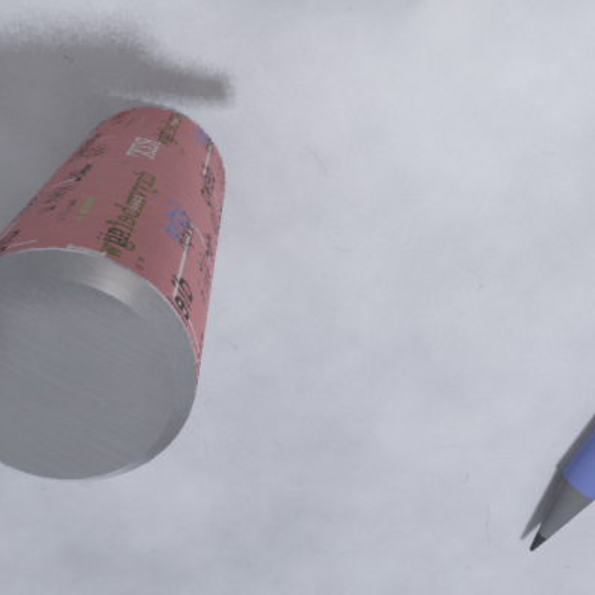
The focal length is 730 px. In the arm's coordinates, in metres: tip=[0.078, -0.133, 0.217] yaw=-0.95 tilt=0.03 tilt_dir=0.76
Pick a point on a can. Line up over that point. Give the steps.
Can: at (89, 306)
Spot straight below the gripper: (258, 123)
Error right in the picture ≈ -0.031 m
Error up in the picture ≈ -0.004 m
Picture right, in the arm's axes = (cos(yaw), sin(yaw)) = (cos(-0.95), sin(-0.95)) = (0.582, -0.813)
Picture up, in the arm's axes = (-sin(yaw), cos(yaw)) = (0.813, 0.582)
Move = error right × picture right + error up × picture up = -0.031 × (0.582, -0.813) + (-0.004) × (0.813, 0.582) = (-0.021, 0.023) m
Target = tip + move = (0.078, -0.133) + (-0.021, 0.023) = (0.057, -0.110) m
Distance to move = √((-0.021)² + 0.023²) = 0.031 m
Lined up to begin with (within 0.02 m)? 0.031 ≥ 0.02, so no
